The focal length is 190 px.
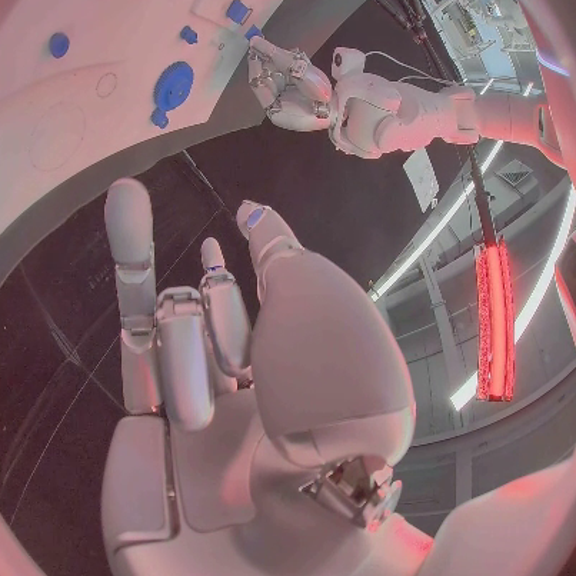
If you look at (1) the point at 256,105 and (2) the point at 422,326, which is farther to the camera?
(2) the point at 422,326

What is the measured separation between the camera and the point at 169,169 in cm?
74.2

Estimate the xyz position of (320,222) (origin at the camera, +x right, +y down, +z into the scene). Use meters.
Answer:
(0.187, -0.293, 1.052)

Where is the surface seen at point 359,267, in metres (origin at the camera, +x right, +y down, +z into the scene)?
(0.447, -0.096, 1.164)

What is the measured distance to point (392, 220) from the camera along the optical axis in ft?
3.515

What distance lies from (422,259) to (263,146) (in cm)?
282.4

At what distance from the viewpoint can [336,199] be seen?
101.1 cm

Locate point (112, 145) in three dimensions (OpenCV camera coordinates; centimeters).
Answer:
(-21.4, -13.9, 14.6)

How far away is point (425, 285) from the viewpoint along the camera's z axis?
9.171 feet

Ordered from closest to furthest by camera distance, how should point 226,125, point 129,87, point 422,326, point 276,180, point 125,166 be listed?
1. point 129,87
2. point 125,166
3. point 226,125
4. point 276,180
5. point 422,326

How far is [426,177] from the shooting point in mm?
986

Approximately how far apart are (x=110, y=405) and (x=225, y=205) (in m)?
0.910

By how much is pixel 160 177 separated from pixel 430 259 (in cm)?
383.7

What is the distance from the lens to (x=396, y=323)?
116.46 inches

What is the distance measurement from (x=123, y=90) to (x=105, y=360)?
67.5 centimetres

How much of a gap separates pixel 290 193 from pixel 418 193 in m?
0.813

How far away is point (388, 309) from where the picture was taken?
317.5 centimetres

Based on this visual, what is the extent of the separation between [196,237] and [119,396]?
0.624 meters

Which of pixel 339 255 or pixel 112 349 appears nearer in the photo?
pixel 112 349

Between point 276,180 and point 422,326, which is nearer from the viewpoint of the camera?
point 276,180

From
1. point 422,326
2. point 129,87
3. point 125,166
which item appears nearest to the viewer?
point 129,87

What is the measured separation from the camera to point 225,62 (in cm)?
21.7

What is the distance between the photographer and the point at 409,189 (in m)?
1.006
